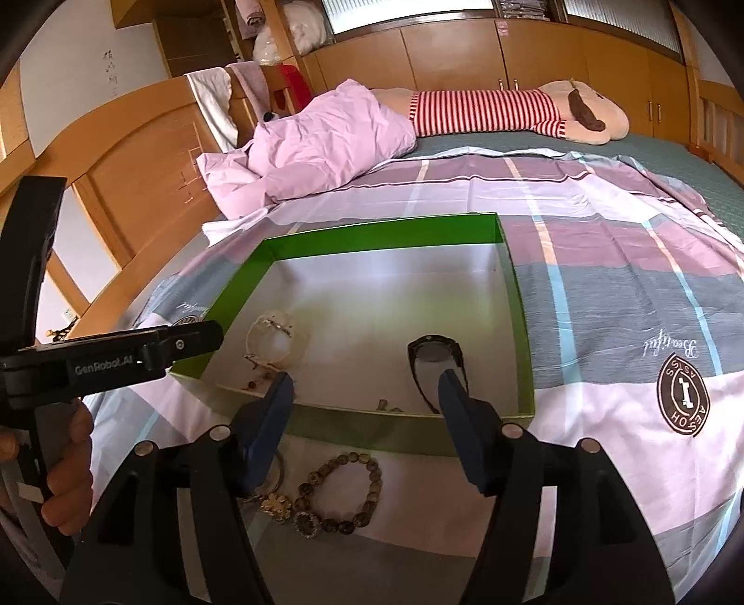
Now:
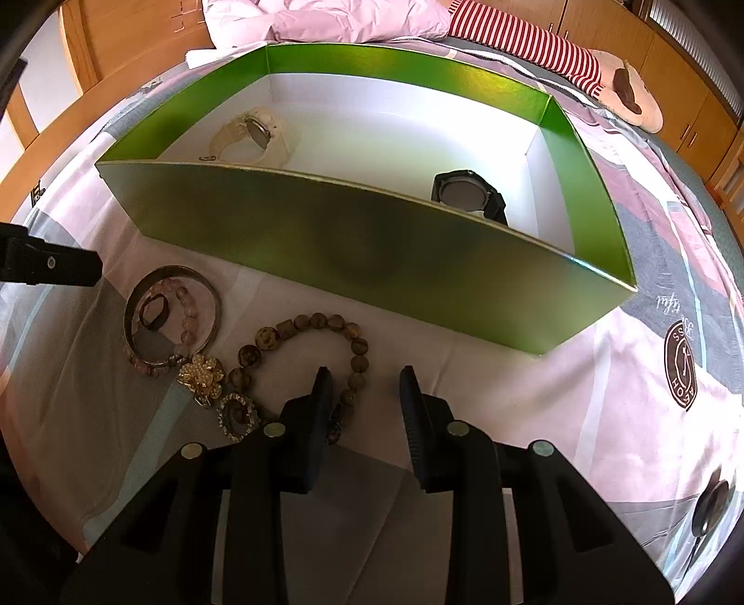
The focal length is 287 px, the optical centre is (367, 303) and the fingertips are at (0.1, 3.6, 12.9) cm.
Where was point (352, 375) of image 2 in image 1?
[371, 485]
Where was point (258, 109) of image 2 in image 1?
[275, 313]
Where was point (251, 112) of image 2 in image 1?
[270, 316]
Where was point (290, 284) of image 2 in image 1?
[323, 443]
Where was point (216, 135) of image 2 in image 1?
[250, 332]
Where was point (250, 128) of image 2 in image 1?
[273, 324]
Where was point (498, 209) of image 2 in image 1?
[458, 355]
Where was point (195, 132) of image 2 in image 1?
[233, 332]
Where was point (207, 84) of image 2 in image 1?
[231, 292]
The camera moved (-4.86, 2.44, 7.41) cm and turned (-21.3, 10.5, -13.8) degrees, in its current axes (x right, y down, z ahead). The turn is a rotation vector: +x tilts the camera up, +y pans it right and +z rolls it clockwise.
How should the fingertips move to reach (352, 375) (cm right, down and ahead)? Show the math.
Same point in image 1: (371, 485)
Lens distortion: too large to triangulate
Estimated depth ≈ 12.3 cm
Right of the camera = (x - centre x) · depth / focal length = (352 - 367) · 12.3 / 287 = -0.6 cm
Down from the camera = (y - centre y) · depth / focal length = (375 - 303) · 12.3 / 287 = 3.1 cm
Offset = (right, down, depth) - fingertips = (-0.6, 3.1, 12.3) - (0.1, 3.6, 12.9) = (-0.7, -0.5, -0.6) cm
Between the fingers? yes
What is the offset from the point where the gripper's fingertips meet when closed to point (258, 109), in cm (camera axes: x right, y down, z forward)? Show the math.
Same point in image 1: (275, 313)
Lens distortion: too large to triangulate
Estimated depth ≈ 16.1 cm
Right of the camera ≈ -7.8 cm
Down from the camera ≈ -14.0 cm
Offset = (right, down, depth) - fingertips = (-7.8, -14.0, 16.1) - (0.1, 3.6, 12.9) = (-7.9, -17.6, 3.2) cm
Between the fingers? no
